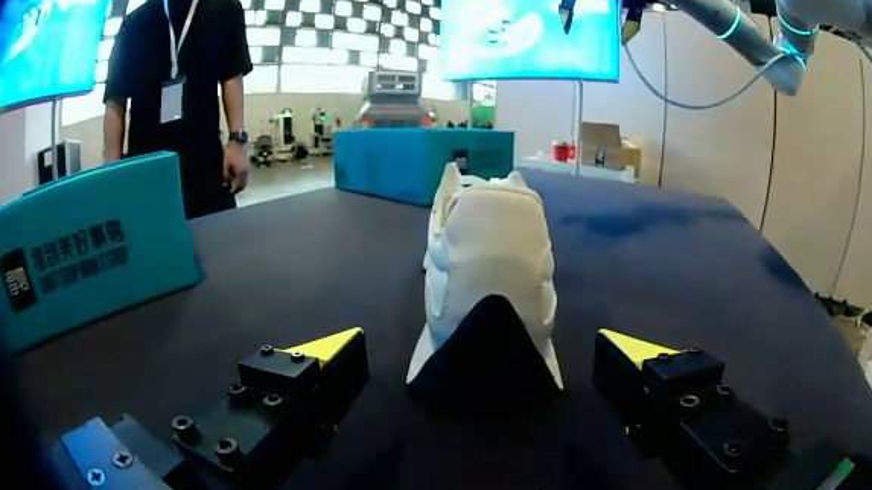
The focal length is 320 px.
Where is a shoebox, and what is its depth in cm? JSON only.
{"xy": [385, 163], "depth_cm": 61.4}
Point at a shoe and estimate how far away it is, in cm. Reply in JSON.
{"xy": [490, 247], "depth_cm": 13.6}
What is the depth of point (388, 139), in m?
0.595
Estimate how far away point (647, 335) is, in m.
0.224
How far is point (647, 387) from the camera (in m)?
0.064
